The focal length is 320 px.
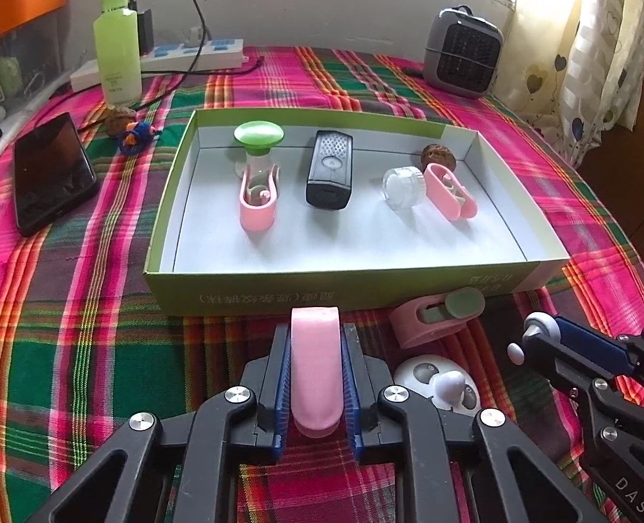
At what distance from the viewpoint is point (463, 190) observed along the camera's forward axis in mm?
210

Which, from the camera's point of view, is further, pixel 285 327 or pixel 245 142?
pixel 245 142

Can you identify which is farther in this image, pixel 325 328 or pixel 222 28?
pixel 222 28

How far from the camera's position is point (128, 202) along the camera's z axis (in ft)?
0.61

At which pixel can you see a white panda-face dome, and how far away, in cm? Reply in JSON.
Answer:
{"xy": [437, 387], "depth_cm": 11.9}

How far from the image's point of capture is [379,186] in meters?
0.22

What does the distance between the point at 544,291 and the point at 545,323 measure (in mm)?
78

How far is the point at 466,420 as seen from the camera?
7.2 cm

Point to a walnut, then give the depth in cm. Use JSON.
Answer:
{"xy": [437, 156], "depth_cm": 22.6}

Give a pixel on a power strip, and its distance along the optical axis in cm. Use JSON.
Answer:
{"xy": [192, 54], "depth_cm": 31.7}

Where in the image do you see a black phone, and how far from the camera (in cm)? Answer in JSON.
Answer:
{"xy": [51, 172], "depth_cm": 17.7}

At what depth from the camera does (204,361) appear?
133 millimetres

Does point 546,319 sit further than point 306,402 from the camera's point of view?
Yes

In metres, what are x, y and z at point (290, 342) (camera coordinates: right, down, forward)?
(-0.011, 0.029, 0.110)

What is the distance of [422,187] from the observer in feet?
0.63

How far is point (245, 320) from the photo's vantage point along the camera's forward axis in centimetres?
14.8

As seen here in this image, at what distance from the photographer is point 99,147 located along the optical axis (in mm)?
216

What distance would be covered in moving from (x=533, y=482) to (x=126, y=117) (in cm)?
32.2

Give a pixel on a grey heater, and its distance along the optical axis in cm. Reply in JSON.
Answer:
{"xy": [463, 54], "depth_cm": 35.3}

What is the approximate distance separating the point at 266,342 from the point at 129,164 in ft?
0.59

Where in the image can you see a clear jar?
(400,187)

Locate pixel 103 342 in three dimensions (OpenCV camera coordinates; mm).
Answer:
(-109, 41, 127)

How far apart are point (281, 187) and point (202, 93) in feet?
0.60
